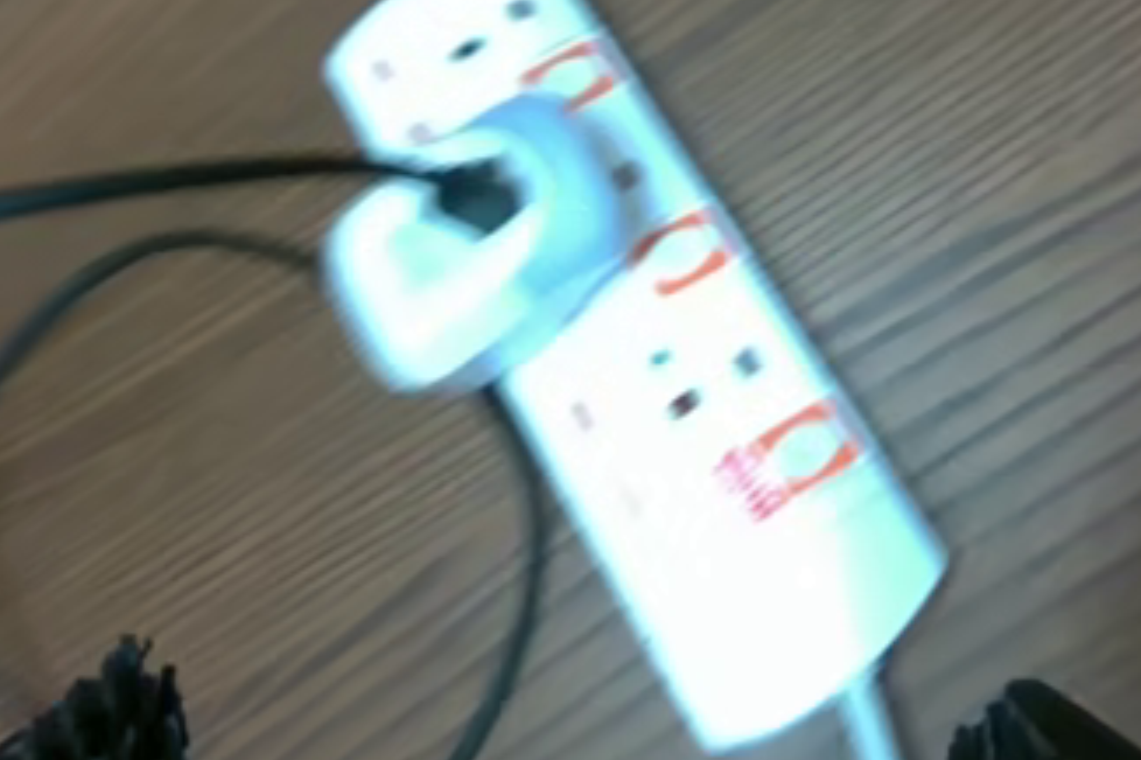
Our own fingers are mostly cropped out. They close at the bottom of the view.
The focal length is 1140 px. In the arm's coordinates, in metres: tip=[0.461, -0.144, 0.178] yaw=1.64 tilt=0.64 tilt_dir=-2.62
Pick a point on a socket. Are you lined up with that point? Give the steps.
Socket: pixel (747, 520)
Spot straight below the gripper: (835, 576)
Offset right in the image: about -0.019 m
Offset up in the image: about 0.011 m
Image right, in the arm's axes = (cos(yaw), sin(yaw)) = (cos(1.64), sin(1.64)) = (-0.069, 0.998)
Image up, in the arm's axes = (-sin(yaw), cos(yaw)) = (-0.998, -0.069)
Move = offset right * image right + offset up * image up = -0.019 * (-0.069, 0.998) + 0.011 * (-0.998, -0.069) = (-0.010, -0.020) m
Goal = tip + move = (0.461, -0.144) + (-0.010, -0.020) = (0.451, -0.164) m
Distance to move = sqrt((-0.010)^2 + (-0.020)^2) = 0.022 m
Lined up (within 0.02 m)? 0.022 >= 0.02, so no
